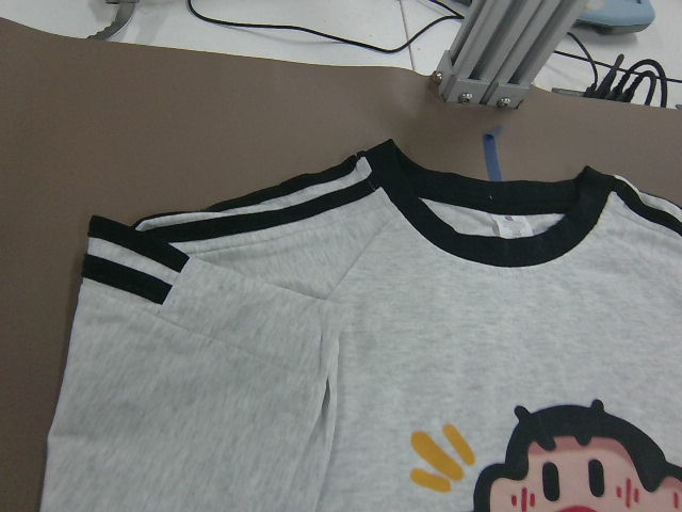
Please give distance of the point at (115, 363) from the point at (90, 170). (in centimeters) 12.2 cm
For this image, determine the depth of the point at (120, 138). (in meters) 0.311 m
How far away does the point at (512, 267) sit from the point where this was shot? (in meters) 0.324 m
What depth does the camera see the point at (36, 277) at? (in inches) 10.2 in
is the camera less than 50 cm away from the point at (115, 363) yes
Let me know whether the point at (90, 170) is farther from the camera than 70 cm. no
